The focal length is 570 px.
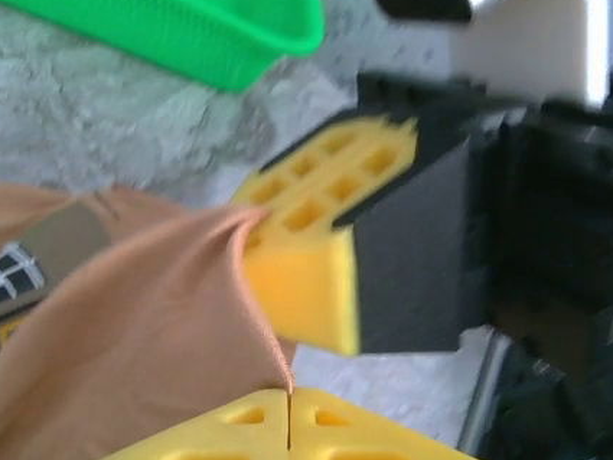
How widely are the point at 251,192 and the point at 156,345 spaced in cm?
4.8

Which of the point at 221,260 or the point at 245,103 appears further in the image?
the point at 245,103

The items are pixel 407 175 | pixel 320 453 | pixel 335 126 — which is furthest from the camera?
pixel 335 126

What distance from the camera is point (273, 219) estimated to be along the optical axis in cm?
14.0

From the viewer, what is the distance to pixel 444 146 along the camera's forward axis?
0.436ft

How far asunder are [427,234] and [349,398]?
325mm

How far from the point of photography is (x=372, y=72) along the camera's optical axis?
7.57 inches

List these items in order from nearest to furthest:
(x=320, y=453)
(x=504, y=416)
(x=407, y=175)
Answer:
(x=320, y=453)
(x=407, y=175)
(x=504, y=416)

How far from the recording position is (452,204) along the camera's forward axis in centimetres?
13.4

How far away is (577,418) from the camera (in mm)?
430

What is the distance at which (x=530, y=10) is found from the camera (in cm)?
14.2

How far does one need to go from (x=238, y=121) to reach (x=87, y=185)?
0.182 m

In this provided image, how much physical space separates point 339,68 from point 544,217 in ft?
2.121

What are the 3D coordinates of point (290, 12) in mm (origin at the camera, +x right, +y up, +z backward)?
(-17, 227, -581)

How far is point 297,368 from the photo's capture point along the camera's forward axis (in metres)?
0.425

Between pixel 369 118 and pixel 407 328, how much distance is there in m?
0.058

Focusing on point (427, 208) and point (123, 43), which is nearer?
point (427, 208)

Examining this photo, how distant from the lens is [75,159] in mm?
421

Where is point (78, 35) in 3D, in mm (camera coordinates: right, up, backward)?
(-207, 177, -497)

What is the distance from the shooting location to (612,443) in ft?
1.346

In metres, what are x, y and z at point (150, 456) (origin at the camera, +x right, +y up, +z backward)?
(-0.019, -0.028, -0.069)

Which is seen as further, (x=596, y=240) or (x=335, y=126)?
(x=335, y=126)

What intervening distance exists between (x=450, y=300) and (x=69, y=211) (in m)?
0.259
